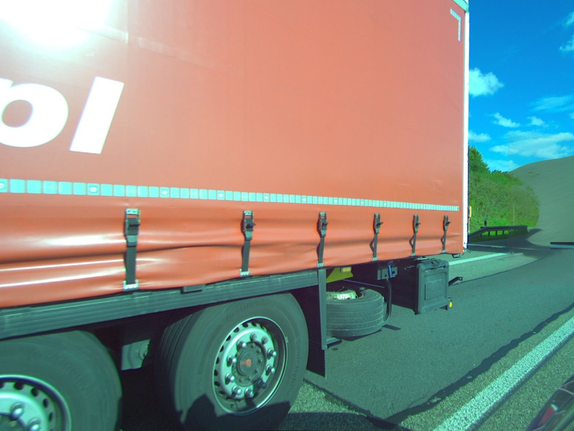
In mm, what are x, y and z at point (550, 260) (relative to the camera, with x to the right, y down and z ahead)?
(8206, 1364, 11243)

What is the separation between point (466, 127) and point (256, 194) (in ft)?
9.50

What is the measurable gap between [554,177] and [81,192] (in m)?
16.5

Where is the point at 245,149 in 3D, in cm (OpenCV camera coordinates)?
(-25, -38, 211)

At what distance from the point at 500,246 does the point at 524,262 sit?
6.00 m

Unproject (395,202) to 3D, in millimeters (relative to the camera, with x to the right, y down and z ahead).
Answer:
(926, -109, 3054)

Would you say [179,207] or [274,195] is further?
[274,195]

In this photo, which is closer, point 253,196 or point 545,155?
point 253,196

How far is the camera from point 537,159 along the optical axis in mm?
13905

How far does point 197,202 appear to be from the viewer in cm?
220

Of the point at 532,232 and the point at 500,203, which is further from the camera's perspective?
the point at 500,203

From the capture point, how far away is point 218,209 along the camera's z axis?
7.87 feet

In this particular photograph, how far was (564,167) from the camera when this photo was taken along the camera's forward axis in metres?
13.1

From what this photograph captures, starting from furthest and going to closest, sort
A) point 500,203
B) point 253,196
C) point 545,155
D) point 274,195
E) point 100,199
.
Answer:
point 500,203 → point 545,155 → point 274,195 → point 253,196 → point 100,199

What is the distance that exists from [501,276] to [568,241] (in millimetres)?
6537

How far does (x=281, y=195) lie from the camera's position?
93.7 inches

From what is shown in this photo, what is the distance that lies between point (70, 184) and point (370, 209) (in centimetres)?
258

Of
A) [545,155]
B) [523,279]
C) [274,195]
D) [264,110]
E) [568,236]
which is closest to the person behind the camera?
[264,110]

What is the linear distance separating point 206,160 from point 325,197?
3.32 feet

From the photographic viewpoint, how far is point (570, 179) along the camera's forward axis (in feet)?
47.4

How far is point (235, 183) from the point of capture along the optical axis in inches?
89.1

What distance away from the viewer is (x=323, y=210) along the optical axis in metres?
3.15

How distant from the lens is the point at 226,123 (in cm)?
204
